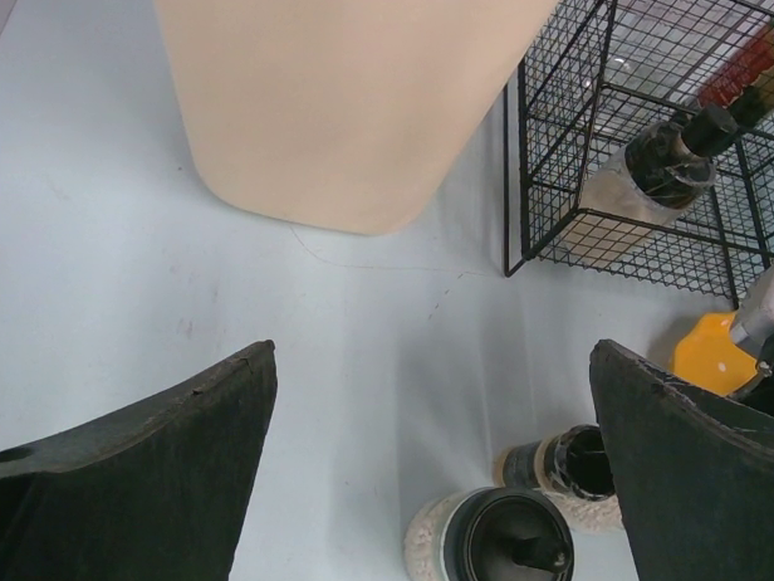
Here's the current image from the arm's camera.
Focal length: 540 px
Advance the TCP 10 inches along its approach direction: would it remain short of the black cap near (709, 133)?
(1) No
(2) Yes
(1) No
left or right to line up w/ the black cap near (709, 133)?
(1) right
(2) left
(1) right
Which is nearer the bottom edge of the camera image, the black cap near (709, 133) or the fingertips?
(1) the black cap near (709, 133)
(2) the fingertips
(2) the fingertips
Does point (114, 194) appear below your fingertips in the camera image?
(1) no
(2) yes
(1) no
